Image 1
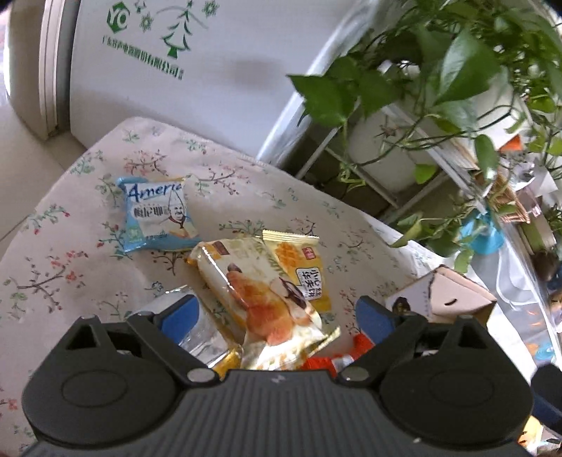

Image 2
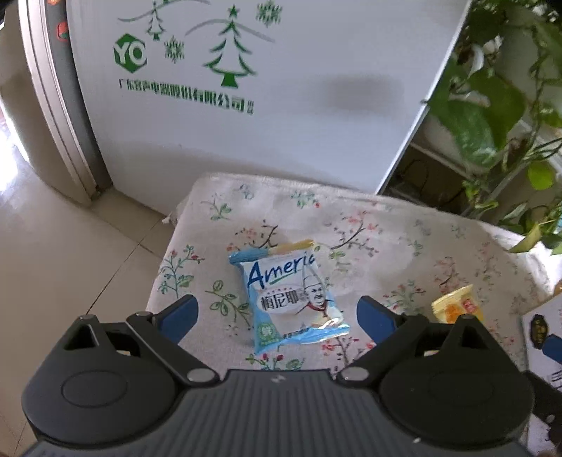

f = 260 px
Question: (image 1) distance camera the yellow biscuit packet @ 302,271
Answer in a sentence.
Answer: The camera's distance to the yellow biscuit packet @ 302,271 comes out to 25.1 cm.

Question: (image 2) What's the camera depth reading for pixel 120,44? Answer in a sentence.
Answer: Relative to the camera, pixel 120,44 sits at a depth of 22.1 cm.

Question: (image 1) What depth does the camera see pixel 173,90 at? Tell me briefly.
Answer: Pixel 173,90 has a depth from the camera of 31.1 cm.

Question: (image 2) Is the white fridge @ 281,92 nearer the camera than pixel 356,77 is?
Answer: No.

